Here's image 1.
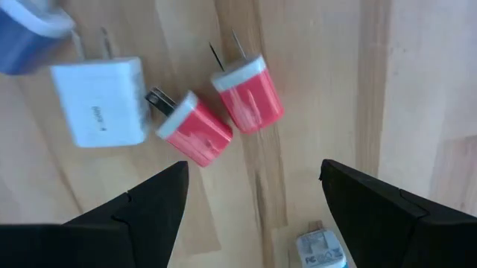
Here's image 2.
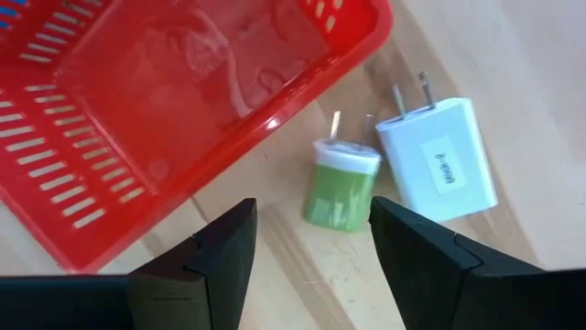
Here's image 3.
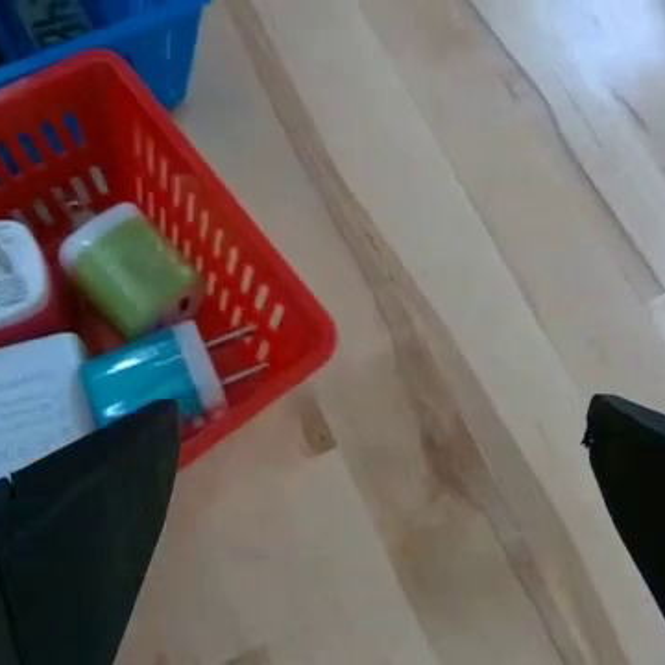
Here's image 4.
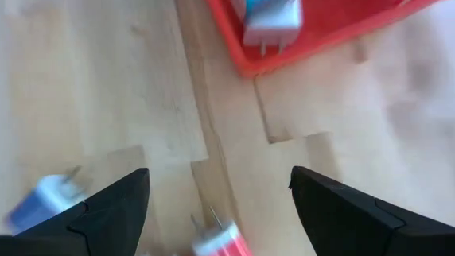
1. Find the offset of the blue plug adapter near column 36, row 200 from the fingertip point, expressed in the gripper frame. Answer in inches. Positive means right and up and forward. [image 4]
(-4.4, -1.4, 1.5)
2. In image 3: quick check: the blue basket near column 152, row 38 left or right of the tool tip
left
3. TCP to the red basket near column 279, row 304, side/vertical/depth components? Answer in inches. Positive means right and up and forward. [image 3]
(-1.1, 0.2, 2.3)
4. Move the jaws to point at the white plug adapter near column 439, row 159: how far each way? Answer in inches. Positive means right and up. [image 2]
(2.0, 0.5)
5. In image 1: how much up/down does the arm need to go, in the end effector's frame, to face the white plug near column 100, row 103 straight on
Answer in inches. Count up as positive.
1.0
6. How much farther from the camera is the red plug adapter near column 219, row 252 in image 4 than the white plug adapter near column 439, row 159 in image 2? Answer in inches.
0.8
